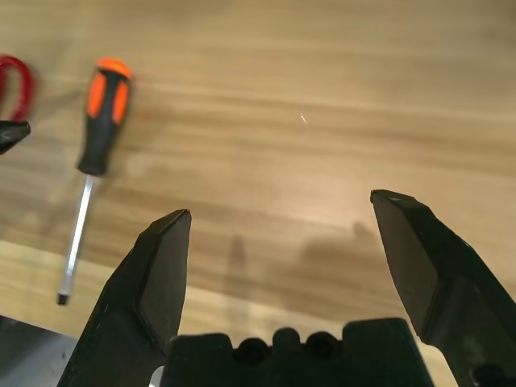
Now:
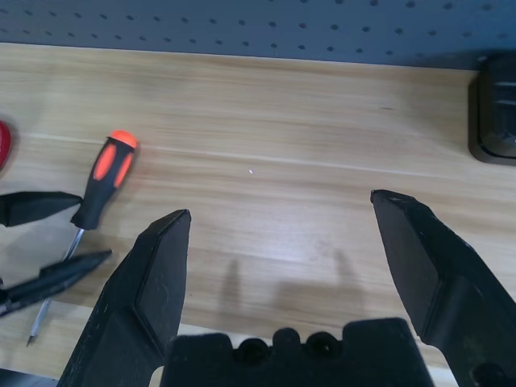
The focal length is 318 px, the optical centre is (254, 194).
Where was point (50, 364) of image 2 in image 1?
[77, 327]
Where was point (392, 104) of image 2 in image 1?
[489, 30]
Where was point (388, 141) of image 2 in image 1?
[480, 80]
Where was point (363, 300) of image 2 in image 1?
hidden
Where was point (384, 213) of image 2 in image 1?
on the gripper
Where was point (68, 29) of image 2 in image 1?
out of view
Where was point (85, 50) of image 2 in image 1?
out of view
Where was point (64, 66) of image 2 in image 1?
out of view
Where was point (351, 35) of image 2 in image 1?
out of view
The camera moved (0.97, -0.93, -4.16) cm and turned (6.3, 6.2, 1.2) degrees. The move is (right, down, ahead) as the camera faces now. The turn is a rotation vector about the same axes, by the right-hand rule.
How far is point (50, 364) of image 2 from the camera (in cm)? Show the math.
In image 1: (77, 327)
Lens distortion: small
Without the rotation = (77, 327) rotated by (-6.3, -6.2, -1.2) degrees = (20, 387)
Disparity in x = 20 - 50 = -30 px
Pixels from centre = 20 - 254 = -234 px
Depth = (focal length × move right - pixels from centre × move ahead) / disparity = (318 × 0.97 - (-234) × (-4.16)) / (-30) = (308.46 - 973.44) / (-30) = -664.98 / (-30) = 22.2 cm
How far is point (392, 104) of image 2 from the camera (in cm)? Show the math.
In image 1: (489, 30)
Lens distortion: small
Without the rotation = (489, 30) rotated by (-6.3, -6.2, -1.2) degrees = (428, 77)
Disparity in x = 428 - 392 = 36 px
Pixels from centre = 428 - 254 = 174 px
Depth = (focal length × move right - pixels from centre × move ahead) / disparity = (318 × 0.97 - 174 × (-4.16)) / 36 = (308.46 - (-723.84)) / 36 = 1032.3 / 36 = 28.7 cm
